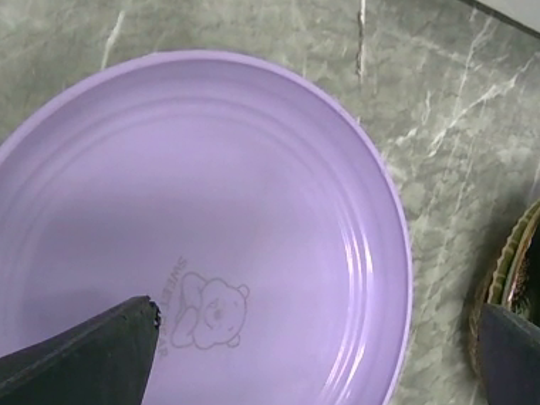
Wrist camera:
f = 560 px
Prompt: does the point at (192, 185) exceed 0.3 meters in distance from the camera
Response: Nope

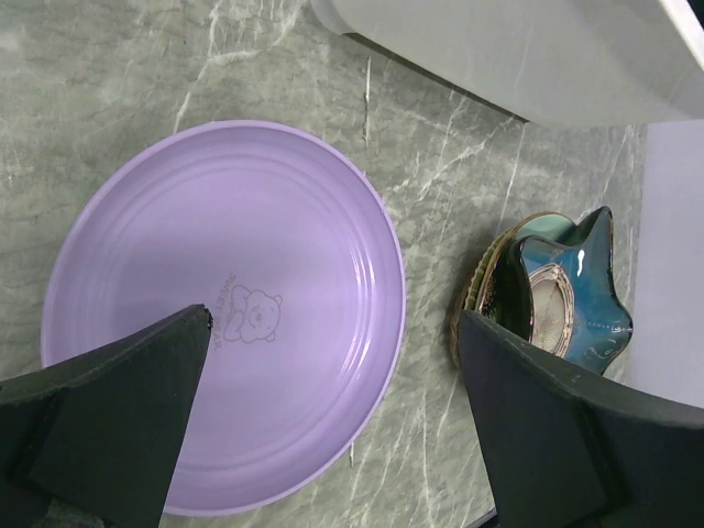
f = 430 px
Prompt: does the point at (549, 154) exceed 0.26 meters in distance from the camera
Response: Yep

